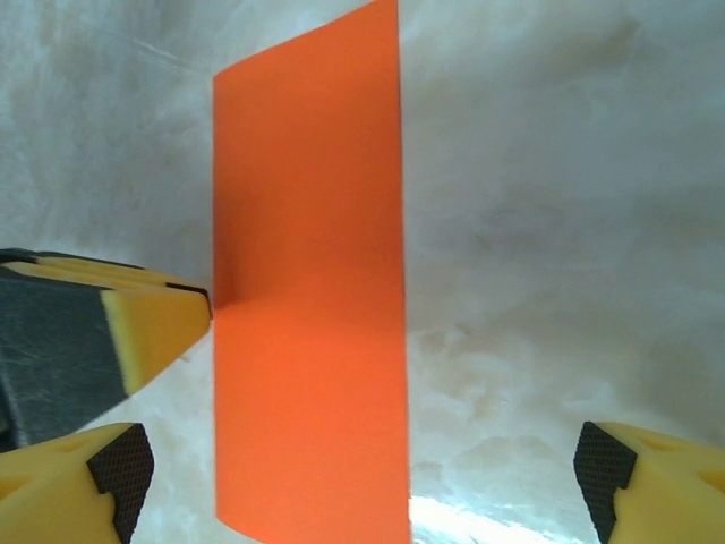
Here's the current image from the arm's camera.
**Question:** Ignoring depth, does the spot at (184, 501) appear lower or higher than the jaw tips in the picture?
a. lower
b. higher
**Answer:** a.

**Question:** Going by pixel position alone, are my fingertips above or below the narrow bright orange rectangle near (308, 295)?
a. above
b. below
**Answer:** b.

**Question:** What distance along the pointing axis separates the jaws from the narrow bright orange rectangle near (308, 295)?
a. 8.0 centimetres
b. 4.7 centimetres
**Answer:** a.

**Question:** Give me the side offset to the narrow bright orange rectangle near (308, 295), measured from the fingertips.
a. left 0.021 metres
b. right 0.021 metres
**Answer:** a.

